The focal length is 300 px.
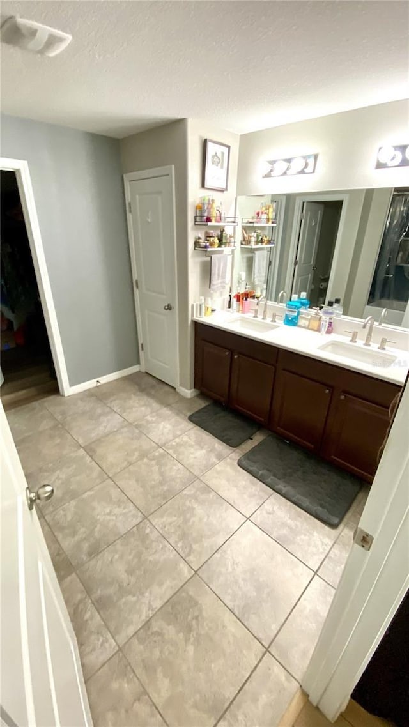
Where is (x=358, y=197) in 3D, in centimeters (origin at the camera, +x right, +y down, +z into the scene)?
(107, -116, 211)

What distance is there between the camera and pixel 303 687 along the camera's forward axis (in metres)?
1.16

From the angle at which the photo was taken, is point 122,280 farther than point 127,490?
Yes

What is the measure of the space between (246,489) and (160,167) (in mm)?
2586

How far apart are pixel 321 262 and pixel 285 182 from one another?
729 mm

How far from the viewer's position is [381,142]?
6.34 feet

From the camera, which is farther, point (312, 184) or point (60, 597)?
point (312, 184)

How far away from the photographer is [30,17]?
1.12m

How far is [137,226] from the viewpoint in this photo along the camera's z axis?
2914mm

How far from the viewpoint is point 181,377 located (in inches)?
123

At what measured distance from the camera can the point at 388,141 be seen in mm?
1904

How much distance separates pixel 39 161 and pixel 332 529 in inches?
132

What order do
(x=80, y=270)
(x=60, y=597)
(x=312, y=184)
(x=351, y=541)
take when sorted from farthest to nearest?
(x=80, y=270), (x=312, y=184), (x=351, y=541), (x=60, y=597)

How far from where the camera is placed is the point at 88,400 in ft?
9.93

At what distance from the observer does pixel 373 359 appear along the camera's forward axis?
2.13m

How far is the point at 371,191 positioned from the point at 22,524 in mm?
2565

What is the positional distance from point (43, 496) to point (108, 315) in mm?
2516

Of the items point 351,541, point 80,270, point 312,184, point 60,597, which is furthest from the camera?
point 80,270

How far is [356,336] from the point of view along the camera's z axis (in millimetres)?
2266

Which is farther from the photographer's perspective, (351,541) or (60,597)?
(351,541)

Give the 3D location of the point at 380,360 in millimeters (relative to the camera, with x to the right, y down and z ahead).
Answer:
(1216, -20, 2088)

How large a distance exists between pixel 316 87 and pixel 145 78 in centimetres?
92

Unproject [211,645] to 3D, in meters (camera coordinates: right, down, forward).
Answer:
(0.03, 1.21, 1.30)
